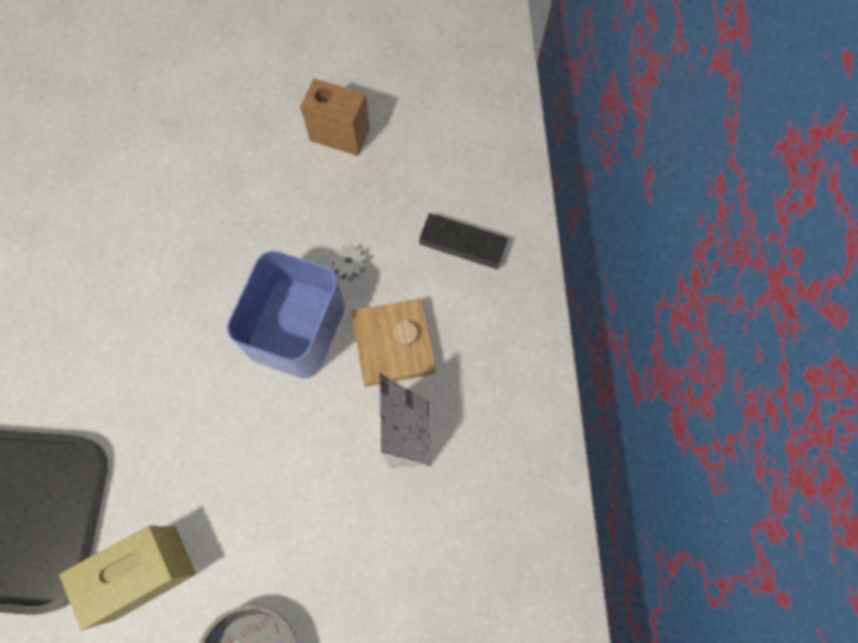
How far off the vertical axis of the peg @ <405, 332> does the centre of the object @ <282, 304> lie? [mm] About 119mm
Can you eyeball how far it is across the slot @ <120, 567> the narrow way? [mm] About 14mm
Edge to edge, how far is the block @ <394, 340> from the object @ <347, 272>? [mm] About 39mm
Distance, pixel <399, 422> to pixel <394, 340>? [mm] About 119mm
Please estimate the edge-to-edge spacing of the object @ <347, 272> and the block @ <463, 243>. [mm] About 61mm
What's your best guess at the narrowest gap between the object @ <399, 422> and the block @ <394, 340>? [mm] About 20mm
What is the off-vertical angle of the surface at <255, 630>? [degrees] About 90 deg
